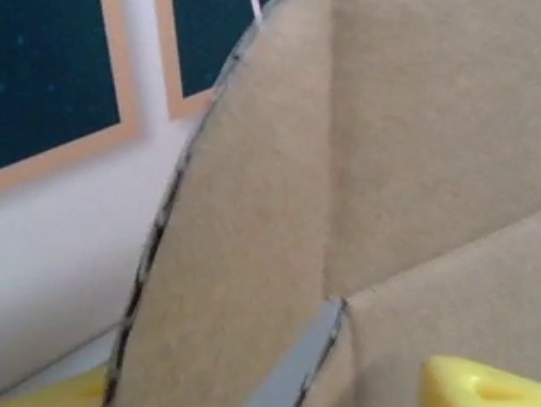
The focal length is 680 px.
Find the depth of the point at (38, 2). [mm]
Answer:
Along the camera's viewing axis, the point at (38, 2) is 318 millimeters out.
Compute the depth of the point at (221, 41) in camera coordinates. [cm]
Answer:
The z-distance from the camera to the point at (221, 41) is 40.3 centimeters.
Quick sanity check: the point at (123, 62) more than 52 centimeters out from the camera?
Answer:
no
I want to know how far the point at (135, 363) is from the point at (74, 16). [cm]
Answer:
The point at (74, 16) lies at a distance from the point at (135, 363) of about 29.8 centimeters.
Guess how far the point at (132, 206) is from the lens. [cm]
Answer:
The distance from the camera to the point at (132, 206) is 40.1 centimeters.
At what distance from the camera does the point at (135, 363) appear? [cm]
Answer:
The point at (135, 363) appears at a camera distance of 6.8 centimeters.
